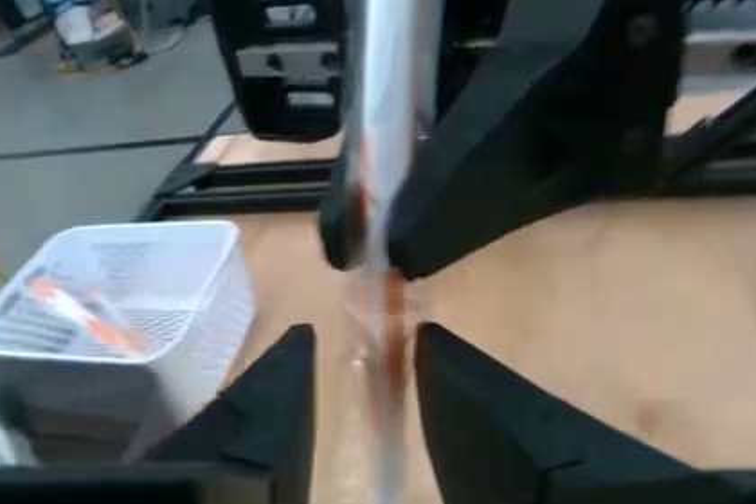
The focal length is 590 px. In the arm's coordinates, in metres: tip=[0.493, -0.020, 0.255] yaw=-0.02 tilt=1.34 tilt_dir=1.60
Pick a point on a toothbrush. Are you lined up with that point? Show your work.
Toothbrush: at (384, 126)
Going straight down, the gripper lands at: (361, 343)
Gap right in the picture ≈ 0.012 m
Gap up in the picture ≈ 0.012 m
Picture right, in the arm's axes = (cos(yaw), sin(yaw)) = (cos(-0.02), sin(-0.02)) = (1.000, -0.020)
Picture up, in the arm's axes = (-sin(yaw), cos(yaw)) = (0.020, 1.000)
Move = gap right × picture right + gap up × picture up = 0.012 × (1.000, -0.020) + 0.012 × (0.020, 1.000) = (0.012, 0.012) m
New position = tip + move = (0.493, -0.020) + (0.012, 0.012) = (0.505, -0.008) m
Distance to move = √(0.012² + 0.012²) = 0.017 m
Lined up (within 0.02 m)? 0.017 < 0.02, so yes
